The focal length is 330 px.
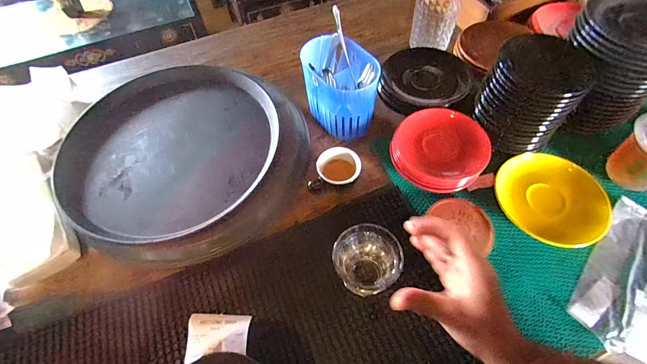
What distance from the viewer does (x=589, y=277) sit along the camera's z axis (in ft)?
1.44

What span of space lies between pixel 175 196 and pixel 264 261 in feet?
0.55

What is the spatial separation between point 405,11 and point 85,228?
2.397 ft

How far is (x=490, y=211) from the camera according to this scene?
48.2cm

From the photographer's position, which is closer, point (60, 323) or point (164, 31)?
point (60, 323)

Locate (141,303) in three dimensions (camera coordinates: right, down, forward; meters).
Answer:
(-0.275, 0.184, 0.496)

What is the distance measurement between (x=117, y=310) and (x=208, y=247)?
164 millimetres

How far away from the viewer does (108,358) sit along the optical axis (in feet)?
1.53

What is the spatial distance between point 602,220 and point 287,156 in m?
0.47

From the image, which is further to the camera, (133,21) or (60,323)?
(133,21)

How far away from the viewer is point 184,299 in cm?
51.1

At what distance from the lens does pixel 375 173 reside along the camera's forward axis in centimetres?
53.1

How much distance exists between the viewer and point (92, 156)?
0.53 meters

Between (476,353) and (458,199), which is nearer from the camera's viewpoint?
(476,353)

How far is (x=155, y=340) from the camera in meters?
0.49

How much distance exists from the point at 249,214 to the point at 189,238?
0.296 ft

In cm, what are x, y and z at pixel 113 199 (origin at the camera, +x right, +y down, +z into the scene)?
(-31.0, 2.6, 48.5)

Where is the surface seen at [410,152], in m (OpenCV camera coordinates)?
(0.130, -0.044, 0.489)

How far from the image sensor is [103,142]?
551 mm

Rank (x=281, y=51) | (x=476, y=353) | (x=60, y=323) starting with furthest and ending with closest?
(x=281, y=51) > (x=60, y=323) > (x=476, y=353)

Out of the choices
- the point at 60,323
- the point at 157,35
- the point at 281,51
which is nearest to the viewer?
the point at 60,323

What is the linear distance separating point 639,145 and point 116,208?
2.416 ft

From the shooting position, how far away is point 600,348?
1.283ft
